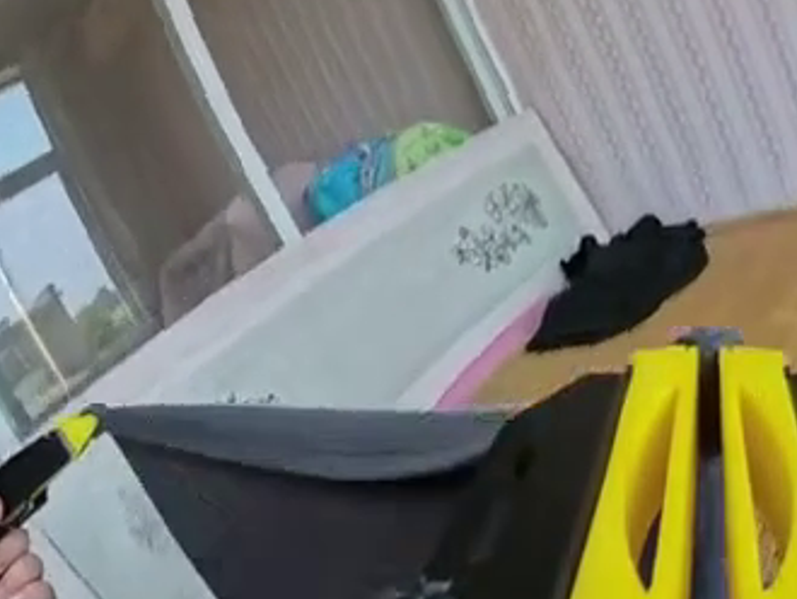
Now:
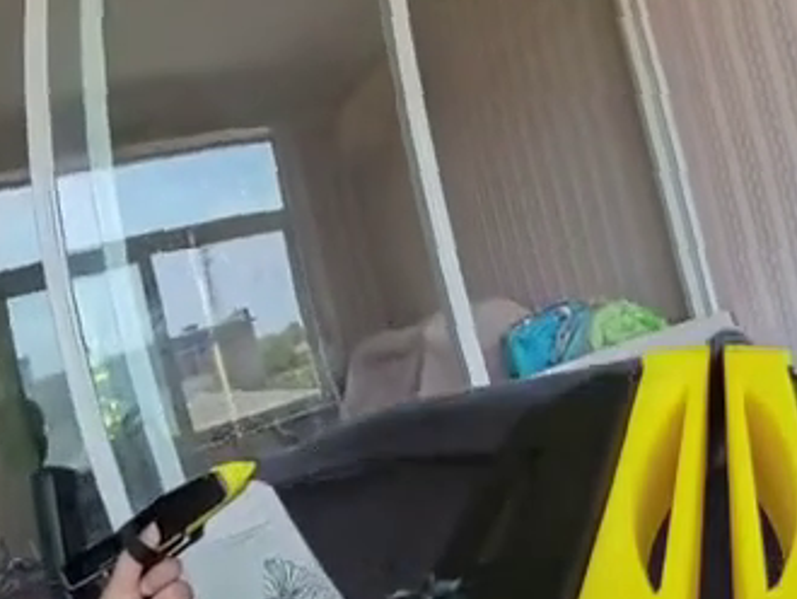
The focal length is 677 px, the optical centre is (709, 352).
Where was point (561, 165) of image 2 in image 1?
out of view
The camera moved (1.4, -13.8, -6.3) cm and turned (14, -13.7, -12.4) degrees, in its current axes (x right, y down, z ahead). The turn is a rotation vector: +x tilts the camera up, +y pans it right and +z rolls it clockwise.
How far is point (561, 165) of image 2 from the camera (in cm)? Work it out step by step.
Same point in image 1: out of view, so can't triangulate
Depth by eye: about 207.9 cm
